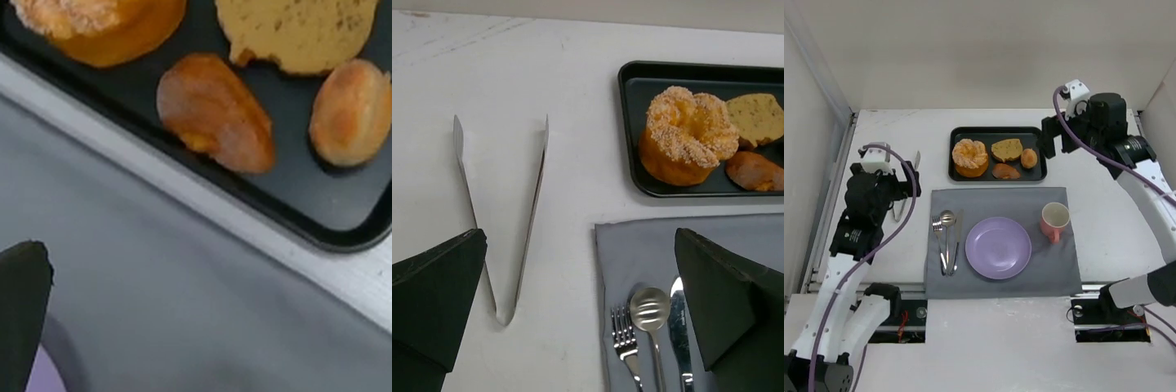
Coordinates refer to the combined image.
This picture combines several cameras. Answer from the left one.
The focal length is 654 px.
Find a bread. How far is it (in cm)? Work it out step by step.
Pixel: (353, 112)
Endpoints: (338, 165), (367, 62)
Apparent size = √((367 − 338)² + (165 − 62)²) = 107 px
Actual size ≈ 6.6 cm
Distance = focal length × actual size / apparent size = 654 × 6.6 / 107 = 40.3 cm
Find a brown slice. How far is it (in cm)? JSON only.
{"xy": [297, 9], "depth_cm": 44.7}
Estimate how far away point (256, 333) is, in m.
0.421
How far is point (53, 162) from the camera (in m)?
0.450
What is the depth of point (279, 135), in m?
0.453
